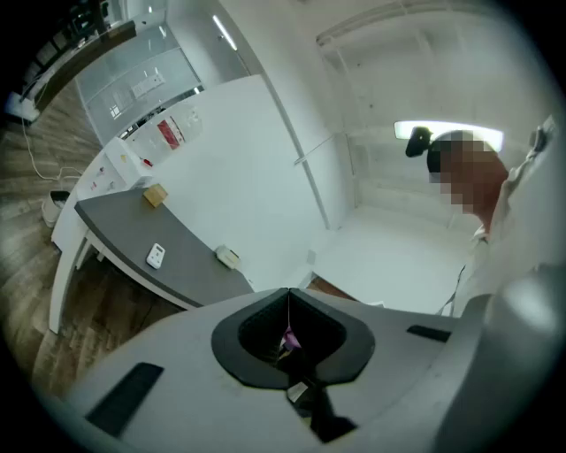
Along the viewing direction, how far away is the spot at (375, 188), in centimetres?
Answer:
217.7 cm.
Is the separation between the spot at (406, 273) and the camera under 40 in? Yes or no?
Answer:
No.
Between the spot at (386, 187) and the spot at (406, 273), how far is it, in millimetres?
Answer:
1479 mm.
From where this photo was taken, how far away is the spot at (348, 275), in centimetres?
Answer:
170.2 cm.
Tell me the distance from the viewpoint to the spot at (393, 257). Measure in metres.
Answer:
1.584 m.
